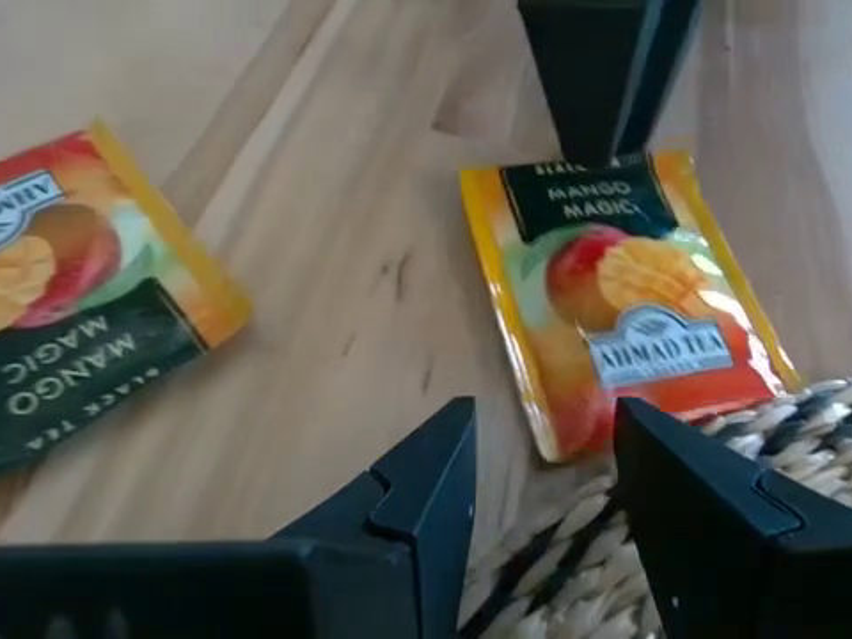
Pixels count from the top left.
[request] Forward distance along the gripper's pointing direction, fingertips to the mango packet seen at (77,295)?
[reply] 16 mm
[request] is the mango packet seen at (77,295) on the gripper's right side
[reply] no
